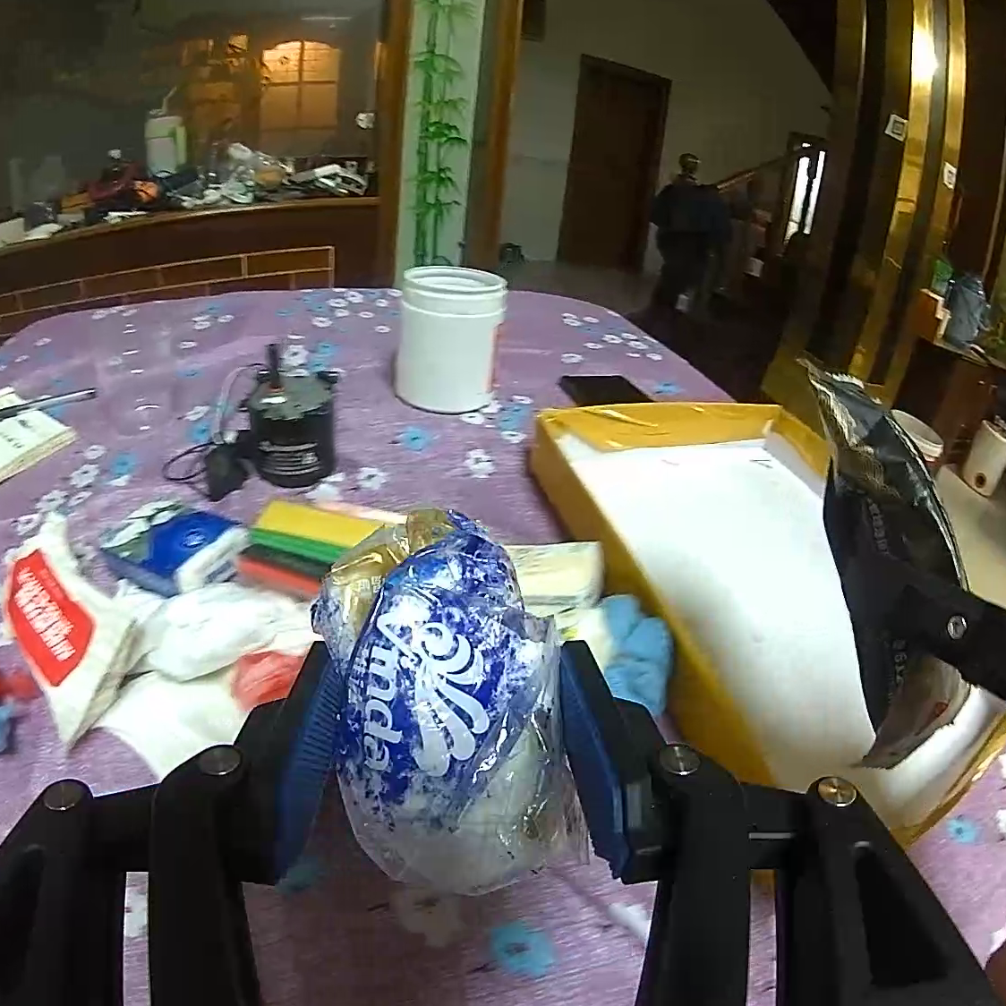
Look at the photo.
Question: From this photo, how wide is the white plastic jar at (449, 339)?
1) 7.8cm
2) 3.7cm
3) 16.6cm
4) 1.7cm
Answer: 1)

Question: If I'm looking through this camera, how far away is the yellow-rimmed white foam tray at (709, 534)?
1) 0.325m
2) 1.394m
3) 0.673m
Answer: 1)

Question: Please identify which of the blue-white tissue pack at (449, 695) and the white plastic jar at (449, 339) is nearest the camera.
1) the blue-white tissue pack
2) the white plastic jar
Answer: 1)

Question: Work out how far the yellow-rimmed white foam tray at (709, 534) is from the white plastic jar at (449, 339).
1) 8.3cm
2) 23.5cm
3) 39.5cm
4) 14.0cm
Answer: 2)

